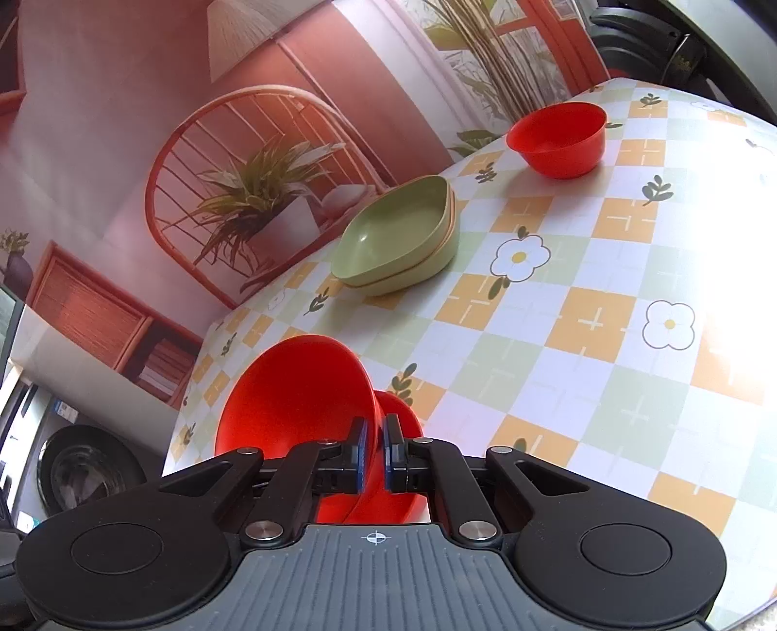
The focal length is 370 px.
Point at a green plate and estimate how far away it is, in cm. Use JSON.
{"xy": [400, 228], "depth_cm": 43.1}
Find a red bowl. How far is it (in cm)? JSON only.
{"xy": [559, 139], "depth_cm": 34.1}
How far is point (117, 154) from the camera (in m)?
0.46
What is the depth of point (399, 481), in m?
0.09
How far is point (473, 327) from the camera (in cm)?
29.9
